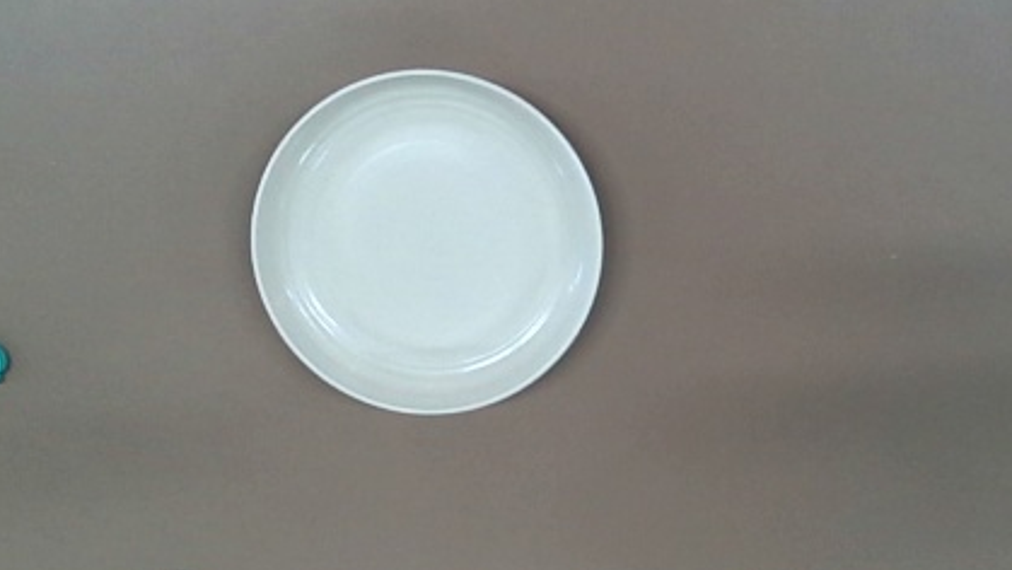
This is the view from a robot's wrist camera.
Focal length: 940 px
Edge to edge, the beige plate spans 20.2 cm.
